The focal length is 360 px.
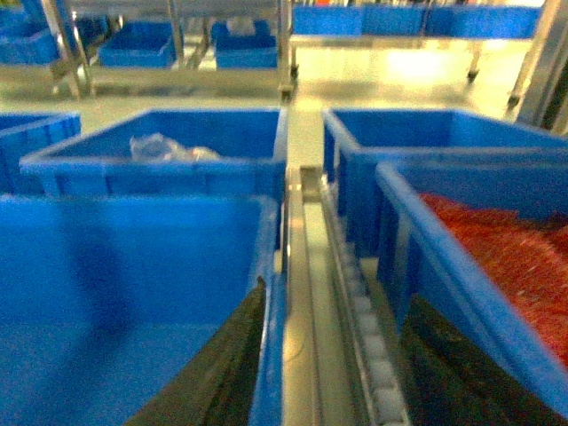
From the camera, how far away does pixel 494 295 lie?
20.3 cm

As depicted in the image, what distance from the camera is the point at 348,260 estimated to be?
558mm

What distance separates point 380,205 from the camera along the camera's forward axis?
19.55 inches

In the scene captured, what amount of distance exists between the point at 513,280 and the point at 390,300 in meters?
0.146

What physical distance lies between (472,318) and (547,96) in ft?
2.218

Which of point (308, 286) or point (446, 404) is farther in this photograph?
point (308, 286)

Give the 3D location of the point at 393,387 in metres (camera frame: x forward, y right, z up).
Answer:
(0.354, 0.103, -0.167)

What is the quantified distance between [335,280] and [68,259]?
35.6cm

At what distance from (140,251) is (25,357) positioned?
0.179 metres

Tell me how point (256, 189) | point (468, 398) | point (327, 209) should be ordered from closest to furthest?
point (468, 398) < point (256, 189) < point (327, 209)

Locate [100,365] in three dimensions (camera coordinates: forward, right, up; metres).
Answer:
(0.367, -0.197, -0.150)

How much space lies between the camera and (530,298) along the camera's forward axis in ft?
1.030

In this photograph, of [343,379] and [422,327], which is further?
[343,379]

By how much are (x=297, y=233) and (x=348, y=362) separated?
0.242m

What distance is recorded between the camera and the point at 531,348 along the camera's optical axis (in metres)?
0.167

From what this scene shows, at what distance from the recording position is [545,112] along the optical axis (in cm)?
69.1

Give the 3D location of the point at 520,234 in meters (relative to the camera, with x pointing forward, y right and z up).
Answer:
(0.395, 0.256, -0.016)

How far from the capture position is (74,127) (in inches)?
34.01

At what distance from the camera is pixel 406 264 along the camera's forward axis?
13.91 inches

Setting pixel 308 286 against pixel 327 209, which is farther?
pixel 327 209

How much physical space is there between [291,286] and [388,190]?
0.596 feet

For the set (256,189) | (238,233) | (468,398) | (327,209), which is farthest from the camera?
(327,209)

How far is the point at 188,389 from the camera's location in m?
0.065
